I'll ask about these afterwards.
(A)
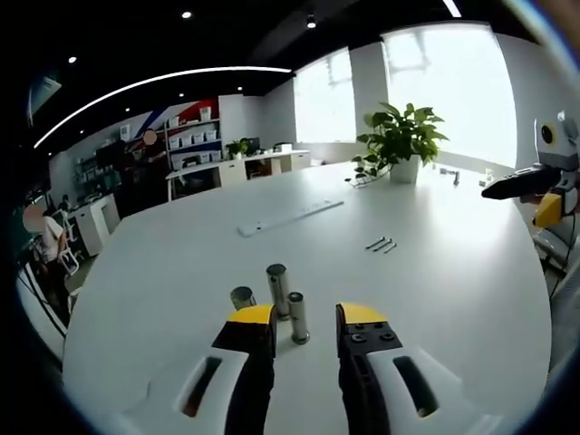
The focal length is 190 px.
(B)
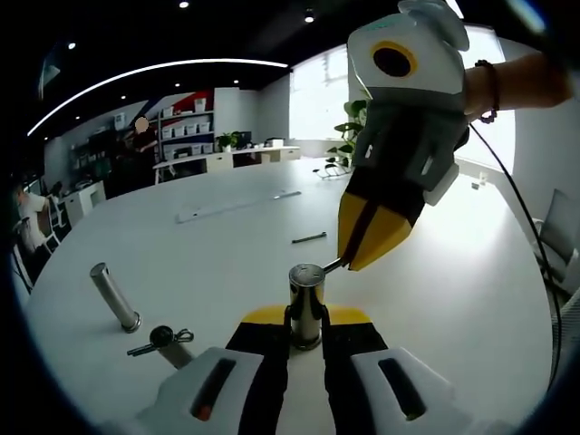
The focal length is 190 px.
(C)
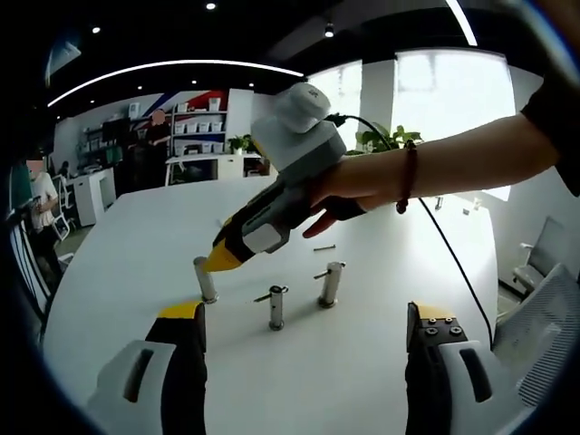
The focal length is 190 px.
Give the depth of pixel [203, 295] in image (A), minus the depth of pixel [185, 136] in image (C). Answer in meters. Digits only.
-3.892
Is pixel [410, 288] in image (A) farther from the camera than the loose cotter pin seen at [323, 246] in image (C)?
no
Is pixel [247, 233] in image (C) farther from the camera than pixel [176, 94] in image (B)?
no
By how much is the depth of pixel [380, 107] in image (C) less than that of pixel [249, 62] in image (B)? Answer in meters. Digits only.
0.488
